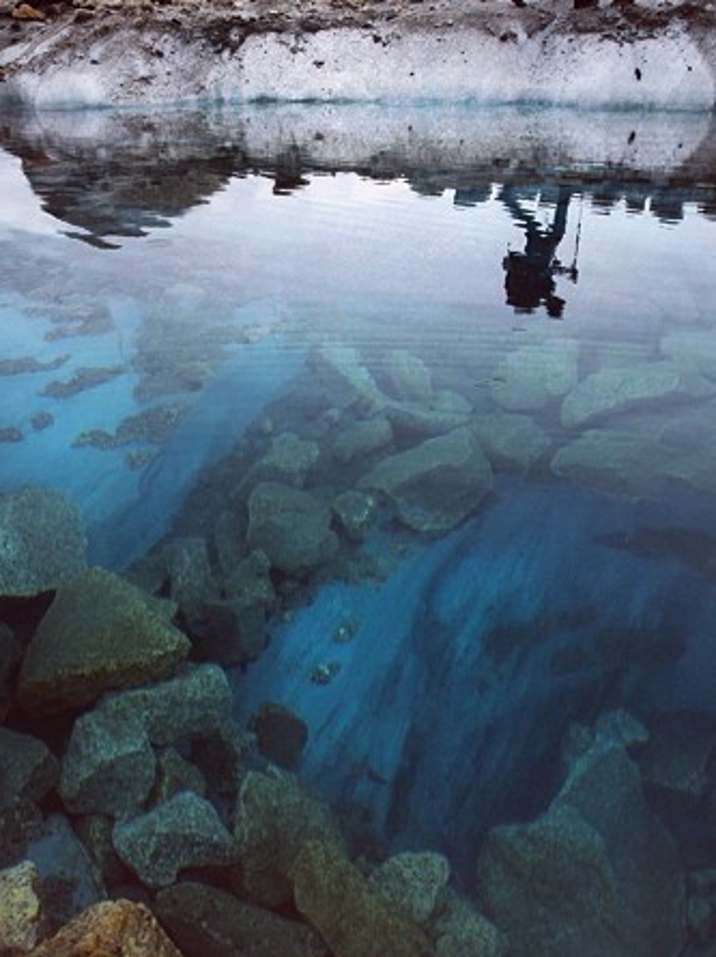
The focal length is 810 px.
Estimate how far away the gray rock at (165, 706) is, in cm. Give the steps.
Opposite edges: (97, 712), (218, 666)
Real size ≈ 36.2 cm
Size in the image = √((218 - 97)² + (712 - 666)²) = 129 px
Distance from the camera = focal length × real size / size in the image = 810 × 36.2 / 129 = 227.3 cm
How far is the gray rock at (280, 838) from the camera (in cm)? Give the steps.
Opposite edges: (279, 771), (279, 908)
Real size ≈ 33.8 cm
Size in the image = 908 - 771 = 137 px
Distance from the camera = focal length × real size / size in the image = 810 × 33.8 / 137 = 199.8 cm
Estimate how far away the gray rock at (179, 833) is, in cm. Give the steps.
Opposite edges: (125, 867), (222, 819)
Real size ≈ 26.1 cm
Size in the image = √((222 - 125)² + (867 - 819)²) = 108 px
Distance from the camera = focal length × real size / size in the image = 810 × 26.1 / 108 = 195.8 cm
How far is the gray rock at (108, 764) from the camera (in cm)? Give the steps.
Opposite edges: (112, 711), (111, 820)
Real size ≈ 27.9 cm
Size in the image = √((112 - 111)² + (820 - 711)²) = 109 px
Distance from the camera = focal length × real size / size in the image = 810 × 27.9 / 109 = 207.3 cm
